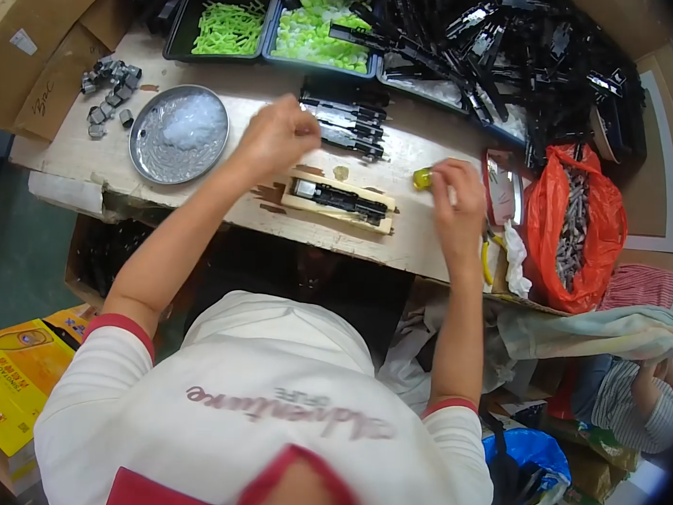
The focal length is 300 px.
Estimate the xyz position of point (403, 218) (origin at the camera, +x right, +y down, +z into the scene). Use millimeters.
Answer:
(93, -45, 394)

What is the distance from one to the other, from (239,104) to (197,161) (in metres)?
0.098

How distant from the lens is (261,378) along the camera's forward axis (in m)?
0.226

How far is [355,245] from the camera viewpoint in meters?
0.382

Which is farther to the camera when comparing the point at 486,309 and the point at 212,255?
the point at 486,309

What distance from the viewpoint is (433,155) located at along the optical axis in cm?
40.0

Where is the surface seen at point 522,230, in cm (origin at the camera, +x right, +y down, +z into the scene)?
(31.2, -3.1, 41.8)

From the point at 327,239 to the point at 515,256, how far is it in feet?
0.921

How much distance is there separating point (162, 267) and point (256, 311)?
161mm

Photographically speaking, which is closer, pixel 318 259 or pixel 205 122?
pixel 205 122

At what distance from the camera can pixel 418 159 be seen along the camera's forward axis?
39.4 cm

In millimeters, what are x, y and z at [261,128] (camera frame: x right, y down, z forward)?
(-67, -115, 252)

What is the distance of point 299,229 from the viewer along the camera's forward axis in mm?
368

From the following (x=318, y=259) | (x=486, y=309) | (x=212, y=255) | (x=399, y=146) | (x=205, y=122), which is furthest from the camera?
(x=486, y=309)

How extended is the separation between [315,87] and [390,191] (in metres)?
0.173

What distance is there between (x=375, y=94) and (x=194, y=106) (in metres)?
0.253

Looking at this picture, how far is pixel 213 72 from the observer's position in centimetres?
35.2

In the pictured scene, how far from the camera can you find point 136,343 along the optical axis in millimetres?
203

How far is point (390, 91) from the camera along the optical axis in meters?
0.381

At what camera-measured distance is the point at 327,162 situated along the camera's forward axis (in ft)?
1.234

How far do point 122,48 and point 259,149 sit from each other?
0.398 m

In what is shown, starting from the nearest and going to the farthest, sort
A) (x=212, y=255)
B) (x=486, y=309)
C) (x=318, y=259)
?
(x=212, y=255)
(x=318, y=259)
(x=486, y=309)
